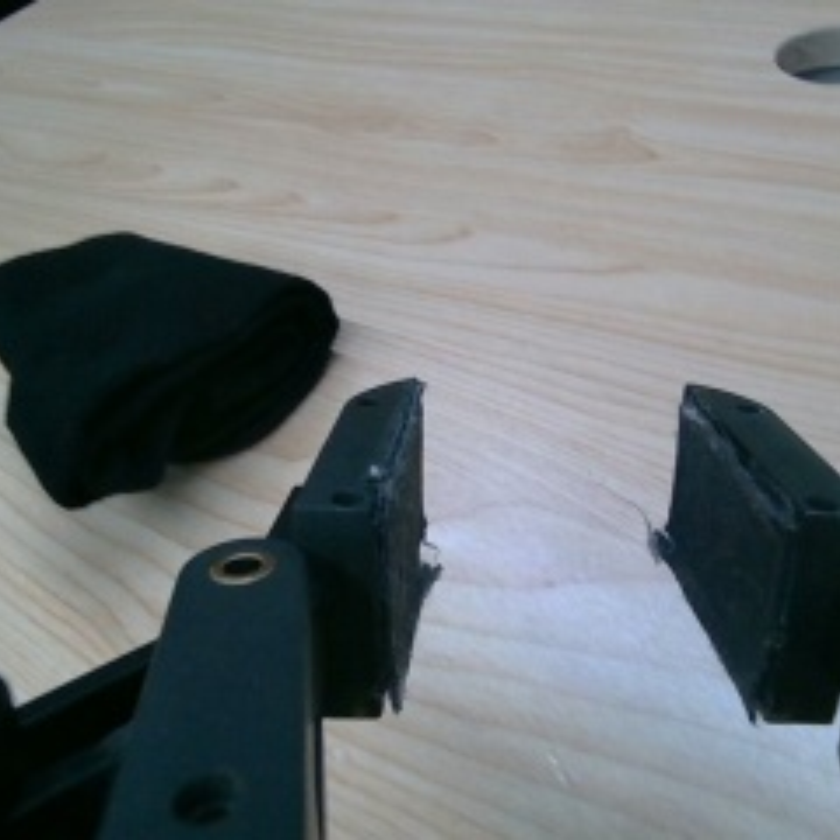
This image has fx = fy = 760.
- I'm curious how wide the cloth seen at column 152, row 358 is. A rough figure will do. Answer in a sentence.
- I'd put it at 87 mm.
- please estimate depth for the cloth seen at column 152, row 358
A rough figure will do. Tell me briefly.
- 194 mm or so.
